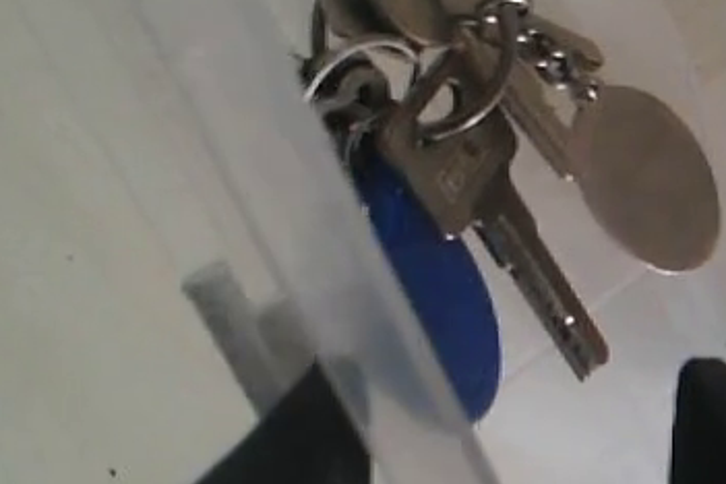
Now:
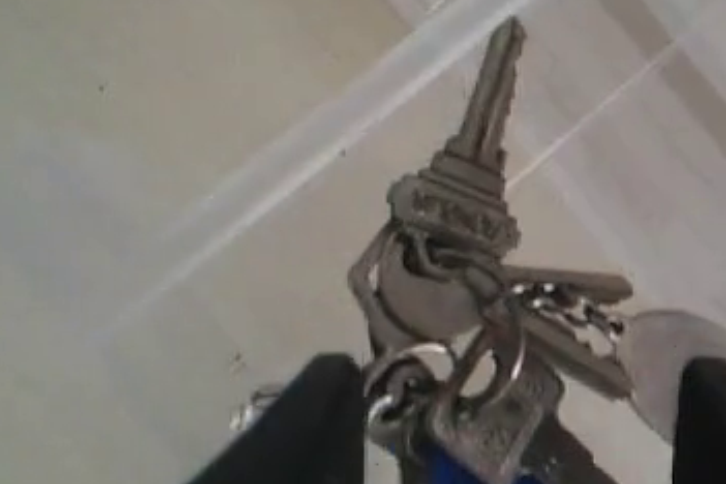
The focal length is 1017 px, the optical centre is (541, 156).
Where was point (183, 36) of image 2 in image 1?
out of view
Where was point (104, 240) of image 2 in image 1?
out of view
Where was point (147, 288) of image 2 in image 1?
out of view
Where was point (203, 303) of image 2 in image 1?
out of view
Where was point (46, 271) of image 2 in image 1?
out of view
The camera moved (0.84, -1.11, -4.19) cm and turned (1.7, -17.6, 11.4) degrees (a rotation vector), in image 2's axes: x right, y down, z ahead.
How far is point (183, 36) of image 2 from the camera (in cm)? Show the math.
Match in image 1: out of view, so can't triangulate
Estimated depth ≈ 33.2 cm
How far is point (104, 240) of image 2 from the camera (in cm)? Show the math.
Match in image 1: out of view, so can't triangulate
Estimated depth ≈ 31.8 cm
